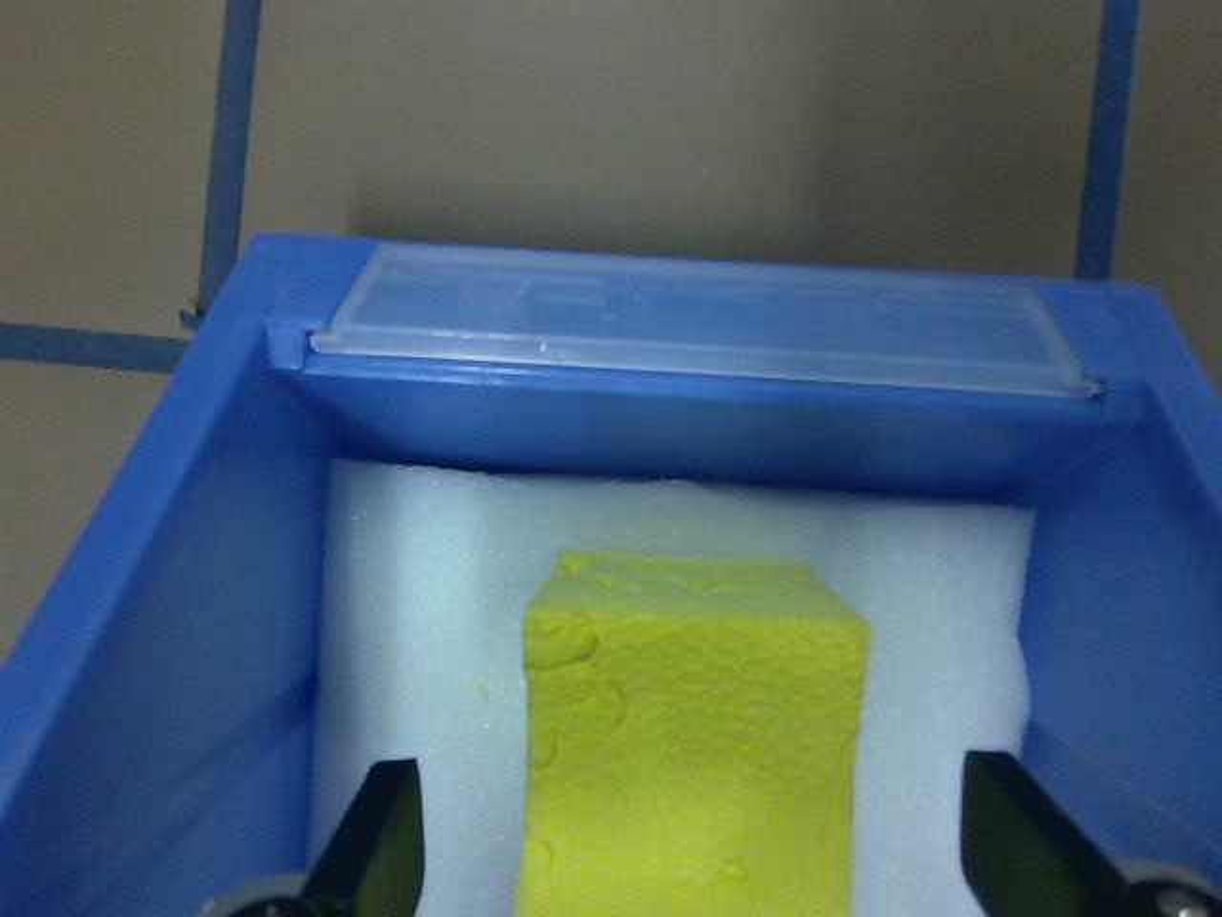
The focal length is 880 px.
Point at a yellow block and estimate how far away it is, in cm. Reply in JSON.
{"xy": [694, 682], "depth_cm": 15.1}
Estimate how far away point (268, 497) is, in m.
0.181
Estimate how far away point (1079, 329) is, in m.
0.185
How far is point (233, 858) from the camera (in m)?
0.177
